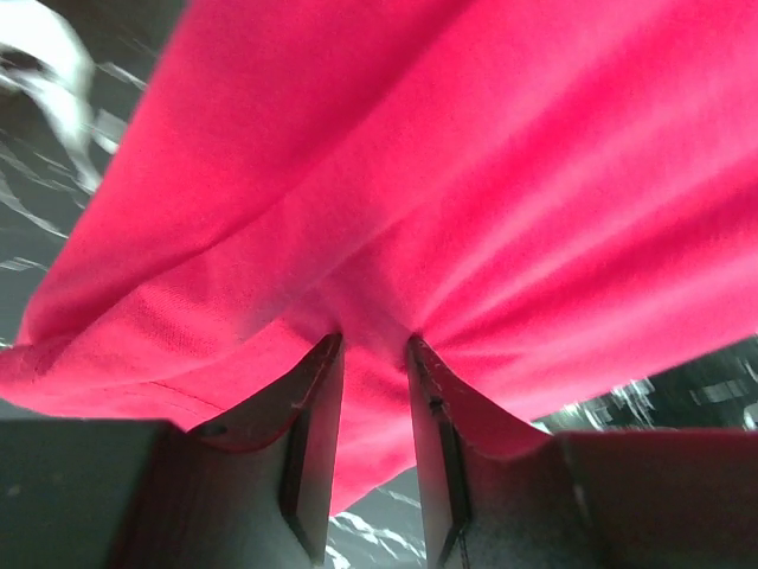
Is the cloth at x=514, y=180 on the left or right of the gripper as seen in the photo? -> That's right.
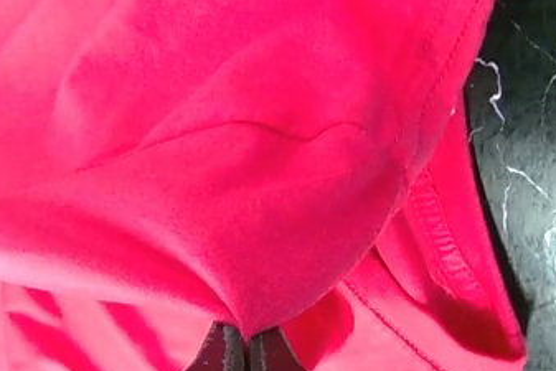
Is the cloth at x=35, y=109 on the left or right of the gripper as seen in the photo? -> That's left.
